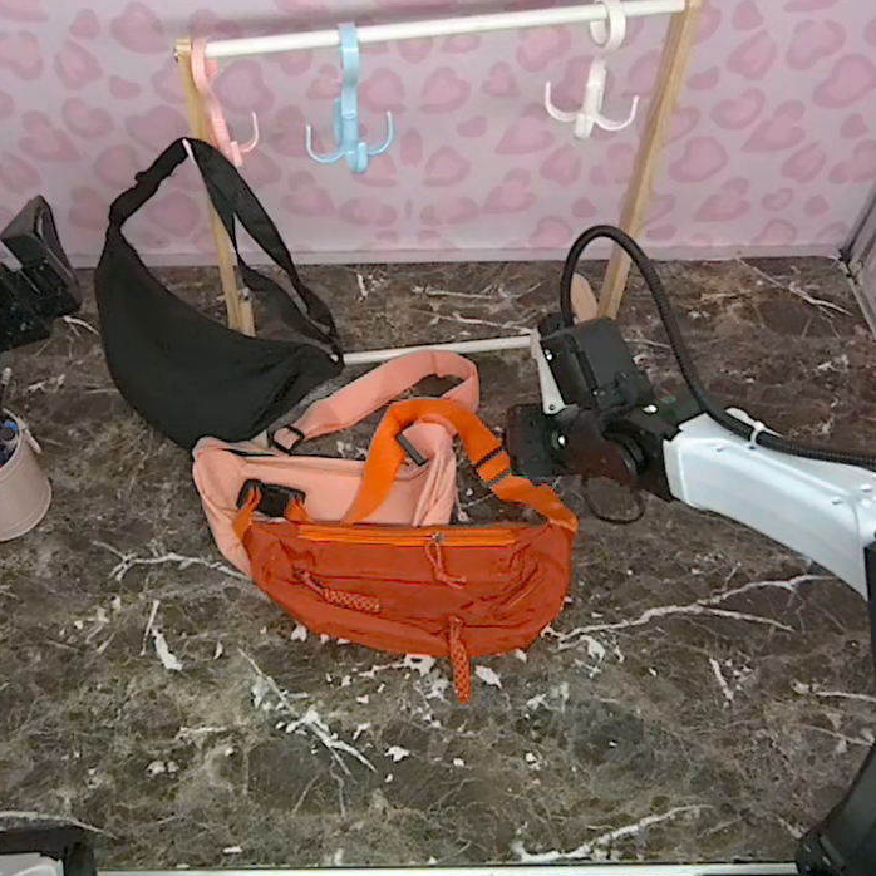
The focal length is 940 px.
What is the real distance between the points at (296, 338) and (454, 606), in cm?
29.9
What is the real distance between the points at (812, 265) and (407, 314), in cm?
53.7
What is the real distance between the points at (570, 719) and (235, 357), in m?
0.48
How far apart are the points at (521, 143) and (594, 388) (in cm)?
48.1
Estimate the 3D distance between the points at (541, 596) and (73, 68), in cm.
75.7
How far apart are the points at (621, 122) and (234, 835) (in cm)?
71.3
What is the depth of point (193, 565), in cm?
96.2
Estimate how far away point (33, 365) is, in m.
1.13
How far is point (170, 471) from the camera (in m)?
1.03
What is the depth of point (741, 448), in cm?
61.9
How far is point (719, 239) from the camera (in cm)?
125.6
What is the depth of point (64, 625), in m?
0.92
